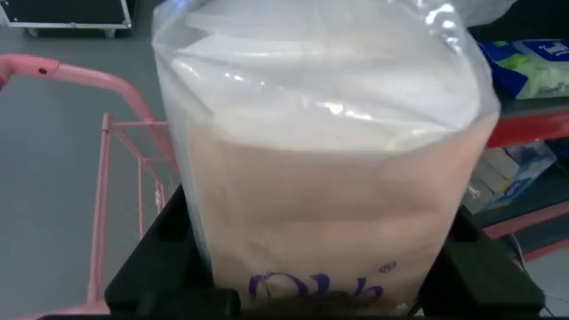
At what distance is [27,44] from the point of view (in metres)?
1.936

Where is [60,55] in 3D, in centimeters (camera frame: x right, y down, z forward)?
(-147.6, -71.9, 193.4)

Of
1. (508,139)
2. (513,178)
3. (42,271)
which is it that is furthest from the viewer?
(42,271)

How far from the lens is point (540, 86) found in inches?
15.87

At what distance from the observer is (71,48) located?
1999 mm

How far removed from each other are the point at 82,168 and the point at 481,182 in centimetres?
157.6

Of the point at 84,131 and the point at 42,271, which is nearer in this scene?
the point at 42,271

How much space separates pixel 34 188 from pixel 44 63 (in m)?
1.097

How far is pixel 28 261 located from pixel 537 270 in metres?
2.043

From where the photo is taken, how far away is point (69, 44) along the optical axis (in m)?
2.019

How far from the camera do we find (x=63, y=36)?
2.027m

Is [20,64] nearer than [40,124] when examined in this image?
Yes

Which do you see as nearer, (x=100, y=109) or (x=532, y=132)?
(x=532, y=132)

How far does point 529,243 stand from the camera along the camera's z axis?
1279 mm

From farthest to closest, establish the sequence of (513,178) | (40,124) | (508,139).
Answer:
(40,124) > (513,178) > (508,139)

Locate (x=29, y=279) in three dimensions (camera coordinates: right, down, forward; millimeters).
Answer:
(-897, 407, 1039)

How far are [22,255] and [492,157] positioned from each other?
157.2 centimetres

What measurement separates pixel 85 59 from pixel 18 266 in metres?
1.440

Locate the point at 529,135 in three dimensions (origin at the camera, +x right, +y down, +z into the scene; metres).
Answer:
(0.342, -0.040, 0.408)

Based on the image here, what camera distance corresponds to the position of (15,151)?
135.8cm

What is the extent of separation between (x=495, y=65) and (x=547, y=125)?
11.3 centimetres

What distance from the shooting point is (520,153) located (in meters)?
0.705

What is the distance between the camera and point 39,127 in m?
1.463
